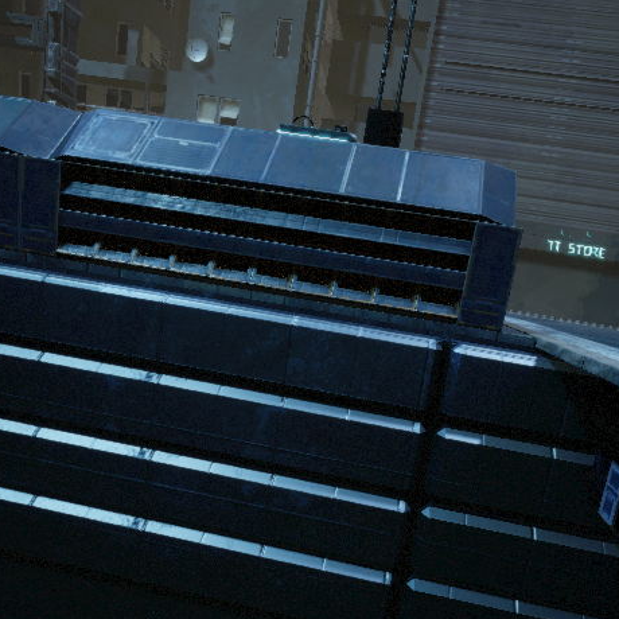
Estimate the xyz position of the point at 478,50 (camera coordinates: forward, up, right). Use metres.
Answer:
(14.41, 8.47, 5.63)

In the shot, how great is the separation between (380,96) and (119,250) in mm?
4812

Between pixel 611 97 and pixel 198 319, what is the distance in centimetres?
1566

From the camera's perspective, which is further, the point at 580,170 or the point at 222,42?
the point at 222,42

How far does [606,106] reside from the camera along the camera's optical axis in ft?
44.9

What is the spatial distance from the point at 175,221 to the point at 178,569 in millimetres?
4311

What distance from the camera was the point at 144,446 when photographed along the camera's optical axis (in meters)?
5.38

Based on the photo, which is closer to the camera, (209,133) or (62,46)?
(209,133)

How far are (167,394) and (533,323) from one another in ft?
22.3

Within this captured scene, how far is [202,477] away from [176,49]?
23.5 meters

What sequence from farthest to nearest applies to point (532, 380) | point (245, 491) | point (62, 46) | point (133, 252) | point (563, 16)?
point (62, 46)
point (563, 16)
point (133, 252)
point (245, 491)
point (532, 380)

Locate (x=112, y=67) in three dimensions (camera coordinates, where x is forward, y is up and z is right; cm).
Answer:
(1866, 942, -765)

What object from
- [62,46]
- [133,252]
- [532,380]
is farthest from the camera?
[62,46]

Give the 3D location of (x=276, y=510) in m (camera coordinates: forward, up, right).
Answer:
(4.93, -2.37, -0.37)

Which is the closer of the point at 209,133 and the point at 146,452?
the point at 146,452

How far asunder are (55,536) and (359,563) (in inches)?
151

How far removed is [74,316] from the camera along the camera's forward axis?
17.3ft

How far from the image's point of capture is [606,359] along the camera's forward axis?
10.8 ft

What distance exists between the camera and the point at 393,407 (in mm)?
4621

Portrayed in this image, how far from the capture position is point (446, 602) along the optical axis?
458cm

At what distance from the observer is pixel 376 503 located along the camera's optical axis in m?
4.70

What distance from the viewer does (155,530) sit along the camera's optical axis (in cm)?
528

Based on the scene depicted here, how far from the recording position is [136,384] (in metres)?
5.18
